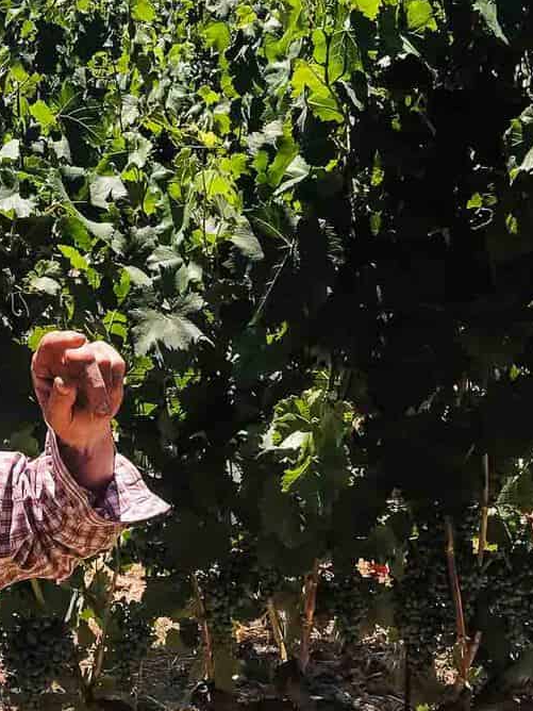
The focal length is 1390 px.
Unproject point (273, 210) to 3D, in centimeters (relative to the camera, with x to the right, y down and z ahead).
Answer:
(1, -24, 236)

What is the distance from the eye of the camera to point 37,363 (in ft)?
5.49

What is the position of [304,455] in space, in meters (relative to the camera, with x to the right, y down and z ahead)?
(0.06, 0.16, 2.24)

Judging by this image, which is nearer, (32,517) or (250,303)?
(32,517)

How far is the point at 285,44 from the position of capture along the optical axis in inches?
96.4

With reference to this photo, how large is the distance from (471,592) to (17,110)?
1.34 metres

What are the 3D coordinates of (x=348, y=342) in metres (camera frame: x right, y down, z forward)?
(0.14, -0.02, 2.41)

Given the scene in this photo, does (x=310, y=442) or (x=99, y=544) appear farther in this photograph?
(x=310, y=442)

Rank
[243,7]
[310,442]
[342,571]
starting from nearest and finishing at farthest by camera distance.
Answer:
[310,442] → [342,571] → [243,7]

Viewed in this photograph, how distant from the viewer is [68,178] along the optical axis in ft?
8.92

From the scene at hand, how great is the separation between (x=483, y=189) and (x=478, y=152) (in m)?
0.07

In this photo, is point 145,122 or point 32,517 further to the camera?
point 145,122

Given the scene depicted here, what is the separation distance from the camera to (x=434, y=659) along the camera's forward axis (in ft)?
9.54

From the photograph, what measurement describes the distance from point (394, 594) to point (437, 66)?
40.4 inches

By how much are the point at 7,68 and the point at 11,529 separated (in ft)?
6.09

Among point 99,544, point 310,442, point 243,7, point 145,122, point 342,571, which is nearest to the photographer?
point 99,544

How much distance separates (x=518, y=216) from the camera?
7.65ft

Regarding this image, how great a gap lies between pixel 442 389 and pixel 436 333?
0.15m

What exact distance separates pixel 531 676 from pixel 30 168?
1.39 metres

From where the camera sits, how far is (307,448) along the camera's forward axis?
2.24 meters

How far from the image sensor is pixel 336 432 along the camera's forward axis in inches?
88.8

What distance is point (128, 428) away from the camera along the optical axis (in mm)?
2628

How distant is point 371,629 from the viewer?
3.00 meters
